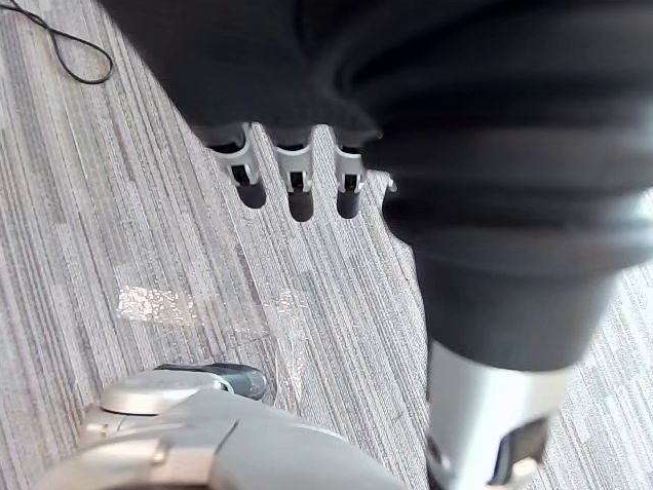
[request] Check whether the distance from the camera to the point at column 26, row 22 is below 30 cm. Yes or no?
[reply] No
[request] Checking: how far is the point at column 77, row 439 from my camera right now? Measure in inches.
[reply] Approx. 18.8 in
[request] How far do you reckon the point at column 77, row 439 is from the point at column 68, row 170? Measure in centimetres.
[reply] Approx. 45.0 cm
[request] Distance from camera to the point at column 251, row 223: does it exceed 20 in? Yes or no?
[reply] Yes
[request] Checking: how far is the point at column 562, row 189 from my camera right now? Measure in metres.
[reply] Approx. 0.046 m
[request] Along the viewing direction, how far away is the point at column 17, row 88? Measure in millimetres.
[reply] Approx. 584 mm
